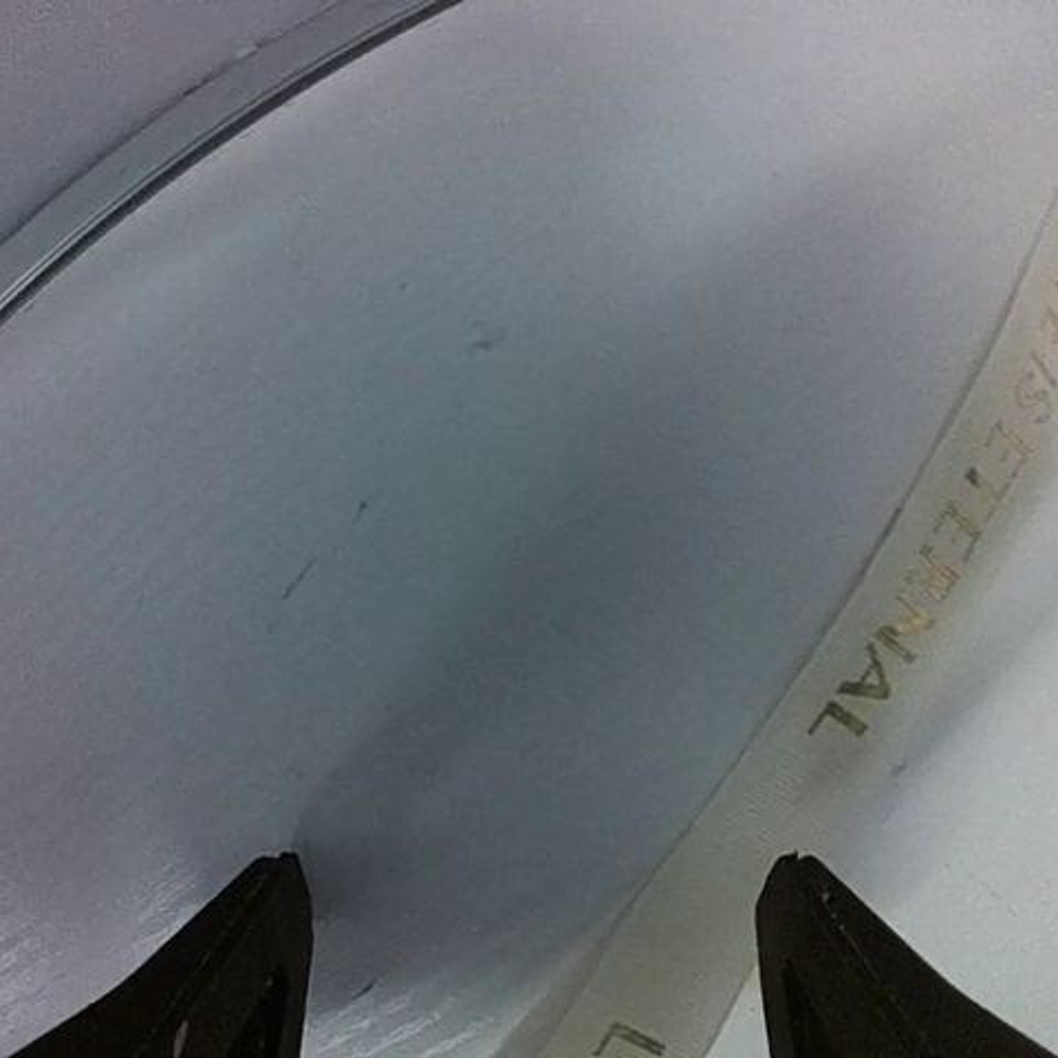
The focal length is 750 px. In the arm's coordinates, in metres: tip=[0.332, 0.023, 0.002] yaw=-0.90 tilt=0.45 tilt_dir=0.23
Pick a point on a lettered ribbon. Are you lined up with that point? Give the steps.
Lettered ribbon: at (918, 618)
Going straight down, the gripper lands at: (537, 870)
Gap right in the picture ≈ 0.062 m
Gap up in the picture ≈ 0.035 m
Picture right, in the arm's axes = (cos(yaw), sin(yaw)) = (cos(-0.90), sin(-0.90)) = (0.622, -0.783)
Picture up, in the arm's axes = (-sin(yaw), cos(yaw)) = (0.783, 0.622)
Move = gap right · picture right + gap up · picture up = 0.062 · (0.622, -0.783) + 0.035 · (0.783, 0.622) = (0.066, -0.027) m
Goal = tip + move = (0.332, 0.023) + (0.066, -0.027) = (0.398, -0.004) m
Distance to move = √(0.066² + (-0.027)²) = 0.071 m
Lined up (within 0.02 m)? 0.071 ≥ 0.02, so no
